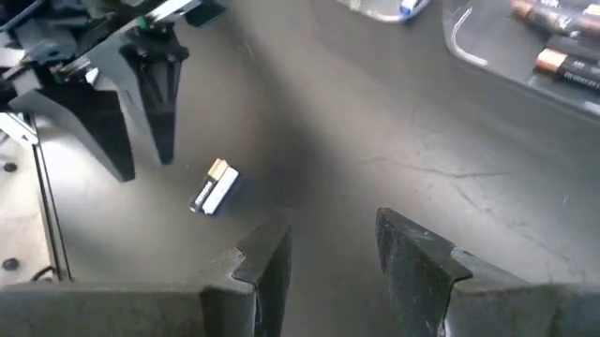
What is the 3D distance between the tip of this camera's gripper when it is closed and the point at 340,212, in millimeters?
113

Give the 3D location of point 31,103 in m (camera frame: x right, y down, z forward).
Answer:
(-0.174, -0.043, 0.195)

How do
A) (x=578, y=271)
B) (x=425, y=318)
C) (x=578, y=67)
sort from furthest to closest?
(x=578, y=67) > (x=578, y=271) > (x=425, y=318)

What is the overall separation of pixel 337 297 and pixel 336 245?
3.3cm

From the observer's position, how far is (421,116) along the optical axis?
22.3 centimetres

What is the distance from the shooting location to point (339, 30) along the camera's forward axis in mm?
287

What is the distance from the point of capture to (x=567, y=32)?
0.202 metres

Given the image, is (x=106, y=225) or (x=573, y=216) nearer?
(x=573, y=216)

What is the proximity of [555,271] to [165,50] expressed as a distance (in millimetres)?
256

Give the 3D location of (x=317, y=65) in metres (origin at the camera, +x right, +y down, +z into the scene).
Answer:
(0.015, -0.098, 0.282)

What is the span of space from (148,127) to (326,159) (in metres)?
0.128

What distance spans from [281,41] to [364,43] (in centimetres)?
9.0

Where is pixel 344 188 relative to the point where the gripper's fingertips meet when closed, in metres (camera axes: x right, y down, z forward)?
(0.022, -0.005, 0.116)

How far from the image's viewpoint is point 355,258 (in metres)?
0.204

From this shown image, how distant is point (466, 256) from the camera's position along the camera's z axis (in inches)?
2.71

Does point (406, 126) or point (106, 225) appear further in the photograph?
point (106, 225)

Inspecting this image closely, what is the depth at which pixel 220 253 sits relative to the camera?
9.71 inches

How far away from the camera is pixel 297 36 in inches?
12.07

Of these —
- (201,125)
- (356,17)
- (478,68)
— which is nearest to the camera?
(478,68)

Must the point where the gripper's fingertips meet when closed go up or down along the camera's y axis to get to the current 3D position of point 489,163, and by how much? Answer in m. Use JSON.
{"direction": "up", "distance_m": 0.023}

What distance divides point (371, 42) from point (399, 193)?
14.1cm

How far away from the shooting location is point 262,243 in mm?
78

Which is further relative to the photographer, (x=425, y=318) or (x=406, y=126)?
(x=406, y=126)

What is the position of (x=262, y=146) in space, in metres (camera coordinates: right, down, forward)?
(-0.034, -0.021, 0.271)

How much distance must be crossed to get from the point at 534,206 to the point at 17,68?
32.2 centimetres

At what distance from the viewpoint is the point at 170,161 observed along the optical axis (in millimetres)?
207

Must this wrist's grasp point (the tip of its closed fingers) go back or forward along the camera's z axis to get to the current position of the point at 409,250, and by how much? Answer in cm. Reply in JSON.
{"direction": "back", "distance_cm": 3.3}
